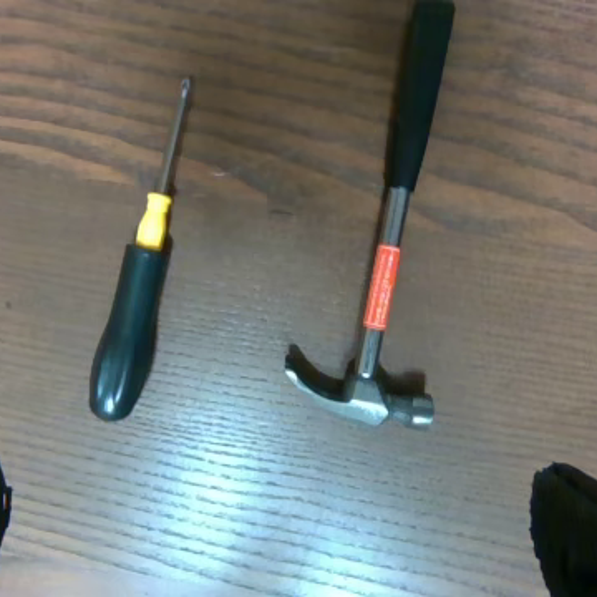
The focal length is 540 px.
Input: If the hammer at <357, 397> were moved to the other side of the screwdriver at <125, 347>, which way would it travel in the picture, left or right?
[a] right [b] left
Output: [b]
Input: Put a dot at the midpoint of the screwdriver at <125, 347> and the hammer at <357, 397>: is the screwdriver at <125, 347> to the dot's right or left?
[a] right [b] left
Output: [b]
